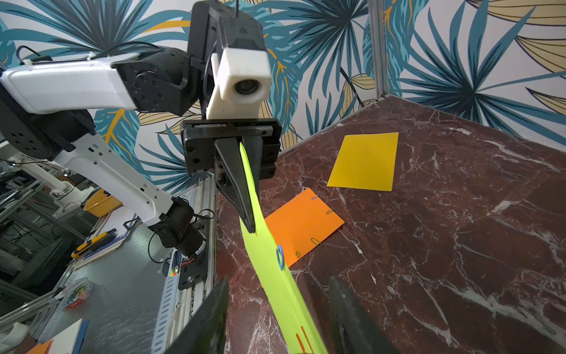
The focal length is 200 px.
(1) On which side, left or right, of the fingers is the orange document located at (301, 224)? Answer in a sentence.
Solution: The side of the gripper that the orange document located at (301, 224) is on is the right.
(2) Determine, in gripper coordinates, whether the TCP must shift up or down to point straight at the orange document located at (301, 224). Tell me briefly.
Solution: You'd move down.
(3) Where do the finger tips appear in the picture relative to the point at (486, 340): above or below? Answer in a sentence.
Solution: In the picture, the finger tips are above the point at (486, 340).
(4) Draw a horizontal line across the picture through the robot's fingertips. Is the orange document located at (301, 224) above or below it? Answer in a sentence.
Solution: The orange document located at (301, 224) appears above the robot's fingertips in the picture.
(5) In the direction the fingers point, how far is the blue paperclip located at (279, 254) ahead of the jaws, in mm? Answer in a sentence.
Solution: Along the gripper's pointing direction, the blue paperclip located at (279, 254) lies ahead of the fingertips by 33 mm.
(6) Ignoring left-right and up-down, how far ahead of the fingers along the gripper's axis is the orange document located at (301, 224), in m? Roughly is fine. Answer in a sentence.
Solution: The approach depth from the fingertips to the orange document located at (301, 224) is about 0.31 m.
